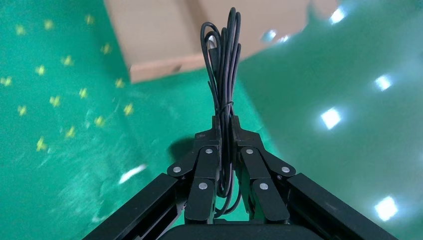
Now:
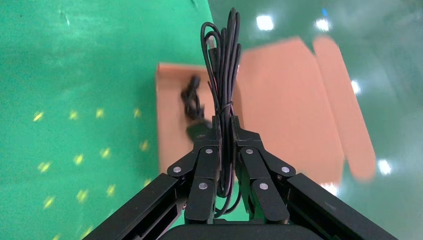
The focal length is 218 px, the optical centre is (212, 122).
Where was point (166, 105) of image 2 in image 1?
[119, 9]
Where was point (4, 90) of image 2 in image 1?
out of view
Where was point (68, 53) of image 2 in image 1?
out of view
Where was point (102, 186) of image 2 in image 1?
[72, 89]
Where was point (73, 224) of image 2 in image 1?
[54, 124]
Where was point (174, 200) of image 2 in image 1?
on the gripper
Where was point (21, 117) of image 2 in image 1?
out of view
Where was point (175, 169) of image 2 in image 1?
on the gripper
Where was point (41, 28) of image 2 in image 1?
out of view
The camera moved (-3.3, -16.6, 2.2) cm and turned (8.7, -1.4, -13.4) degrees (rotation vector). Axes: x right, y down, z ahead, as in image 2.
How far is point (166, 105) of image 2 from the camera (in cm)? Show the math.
Same point in image 1: (119, 9)
Lens distortion: small
Corrected for the turn = (119, 9) rotated by (-8.7, 1.4, 13.4) degrees = (154, 33)
Shift in y = 33 - 105 = -72 px
Pixels from centre = 33 - 122 = -89 px
Depth = (focal length * move down - pixels from centre * move ahead) / shift = (218 * (-16.6) - (-89) * 2.2) / (-72) = (-3618.8 - (-195.8)) / (-72) = -3423 / (-72) = 47.5 cm
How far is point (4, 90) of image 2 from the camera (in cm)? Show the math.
Same point in image 1: out of view, so can't triangulate
Depth ≈ 36.4 cm
